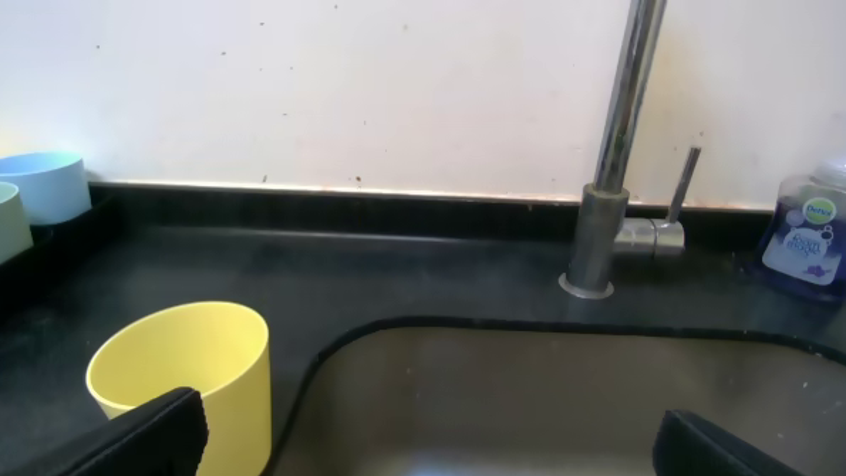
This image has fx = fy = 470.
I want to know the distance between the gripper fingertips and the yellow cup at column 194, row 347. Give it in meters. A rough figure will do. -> 0.21 m
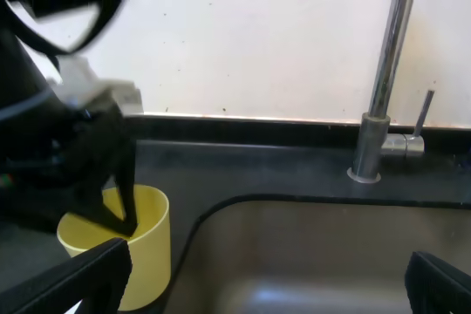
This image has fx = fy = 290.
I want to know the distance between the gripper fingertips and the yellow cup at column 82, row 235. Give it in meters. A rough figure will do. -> 0.19 m
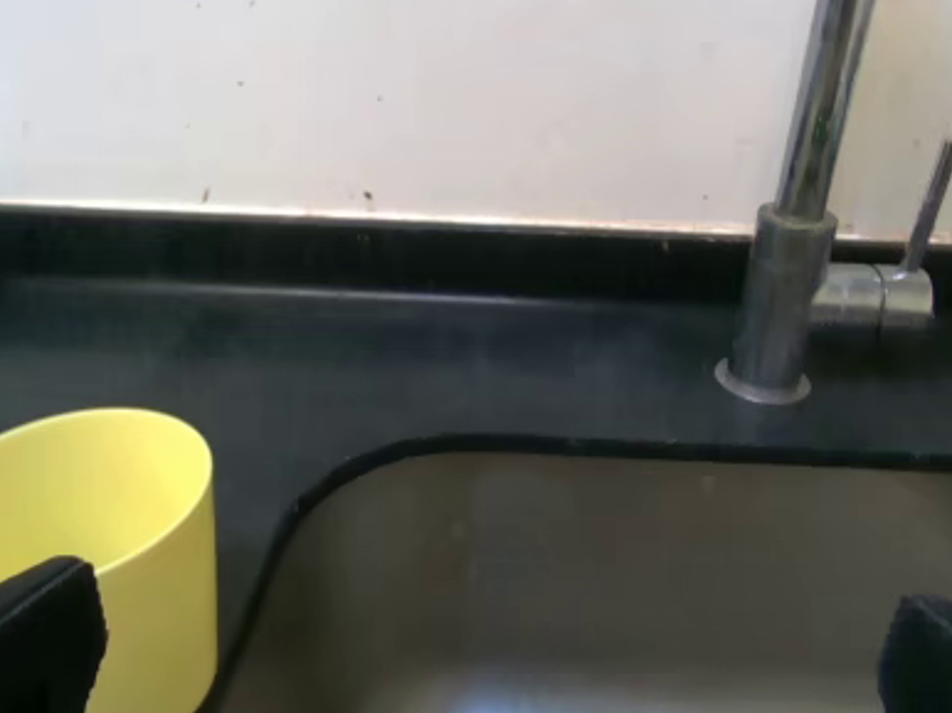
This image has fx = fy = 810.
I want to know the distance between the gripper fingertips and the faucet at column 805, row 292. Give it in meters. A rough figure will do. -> 0.32 m
